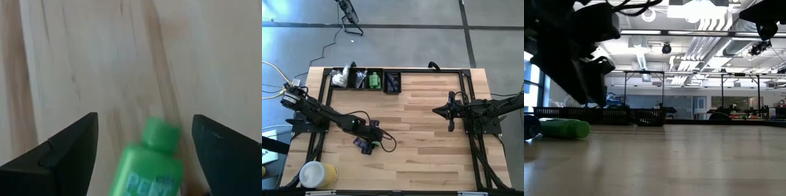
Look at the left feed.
Q1. Distance the end effector must still advance to draw even with the small green bottle at (146,169)?
A1. 8 mm

Q2. Tell me if the tool tip is pointed at the small green bottle at (146,169) with no more than 20 mm of miss.
A2. no

